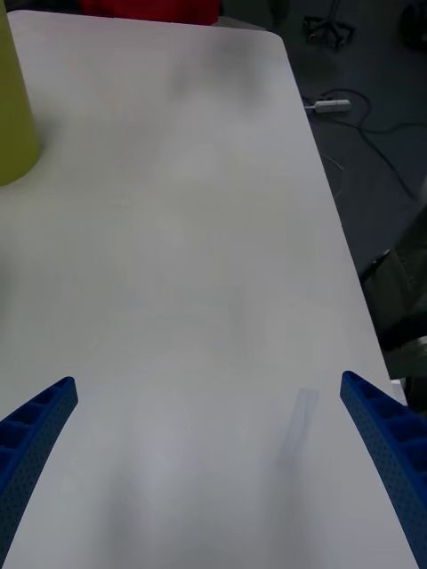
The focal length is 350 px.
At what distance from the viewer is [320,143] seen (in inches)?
77.51

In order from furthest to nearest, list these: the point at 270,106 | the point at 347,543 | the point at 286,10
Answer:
the point at 286,10, the point at 270,106, the point at 347,543

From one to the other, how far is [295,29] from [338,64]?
1.828 feet

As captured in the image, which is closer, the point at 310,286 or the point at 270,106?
the point at 310,286

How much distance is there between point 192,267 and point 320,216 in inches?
7.88

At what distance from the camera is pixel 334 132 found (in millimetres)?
2034

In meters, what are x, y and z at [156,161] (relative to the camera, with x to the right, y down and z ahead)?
(-0.083, -0.185, 0.516)

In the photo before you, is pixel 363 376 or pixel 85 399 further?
pixel 363 376

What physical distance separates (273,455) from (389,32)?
3.598 metres

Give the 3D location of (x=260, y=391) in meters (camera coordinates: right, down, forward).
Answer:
(0.047, 0.104, 0.344)

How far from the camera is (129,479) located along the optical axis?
0.965ft

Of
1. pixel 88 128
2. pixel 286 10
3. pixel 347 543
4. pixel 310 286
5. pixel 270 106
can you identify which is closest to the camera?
pixel 347 543

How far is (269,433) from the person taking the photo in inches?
12.75

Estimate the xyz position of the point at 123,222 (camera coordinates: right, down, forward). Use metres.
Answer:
(-0.114, -0.081, 0.446)

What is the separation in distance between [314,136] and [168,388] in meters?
2.019

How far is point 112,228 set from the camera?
439 mm

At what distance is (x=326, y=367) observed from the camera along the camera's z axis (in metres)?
0.364

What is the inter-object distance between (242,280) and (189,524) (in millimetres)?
247

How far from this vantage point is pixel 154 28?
2.458ft

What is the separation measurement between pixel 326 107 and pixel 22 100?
2.081 m

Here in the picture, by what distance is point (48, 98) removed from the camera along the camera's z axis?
0.577 metres

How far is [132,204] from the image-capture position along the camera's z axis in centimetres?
46.5

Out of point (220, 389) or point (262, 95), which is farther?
point (262, 95)
